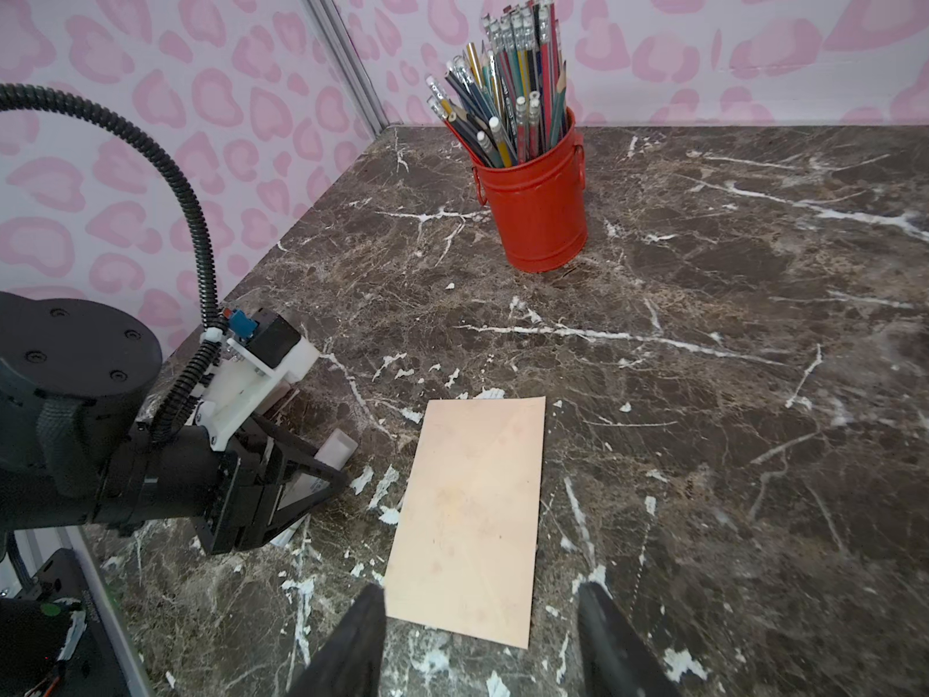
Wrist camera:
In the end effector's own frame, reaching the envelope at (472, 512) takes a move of 0.002 metres left, 0.146 metres down and 0.148 metres forward.
